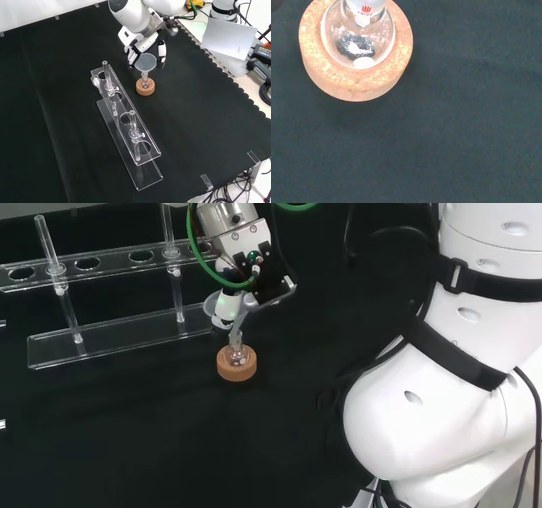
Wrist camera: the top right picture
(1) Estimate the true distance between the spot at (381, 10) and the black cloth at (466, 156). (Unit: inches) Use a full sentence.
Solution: In the real scene, the spot at (381, 10) and the black cloth at (466, 156) are separated by 4.9 in, point to point.
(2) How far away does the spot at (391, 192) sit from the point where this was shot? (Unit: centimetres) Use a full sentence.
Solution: From the lens, the spot at (391, 192) is about 24.1 cm away.
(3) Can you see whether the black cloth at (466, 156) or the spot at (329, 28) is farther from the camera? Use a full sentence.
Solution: Measured from the camera, the farther of the black cloth at (466, 156) and the spot at (329, 28) is the black cloth at (466, 156).
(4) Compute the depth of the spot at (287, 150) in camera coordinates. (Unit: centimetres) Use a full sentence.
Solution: The spot at (287, 150) is at a depth of 23.3 cm.
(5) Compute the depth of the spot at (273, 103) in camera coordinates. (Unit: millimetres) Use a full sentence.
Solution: The camera sees the spot at (273, 103) at a depth of 239 mm.
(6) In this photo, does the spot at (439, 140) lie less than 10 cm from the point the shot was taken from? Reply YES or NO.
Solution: NO
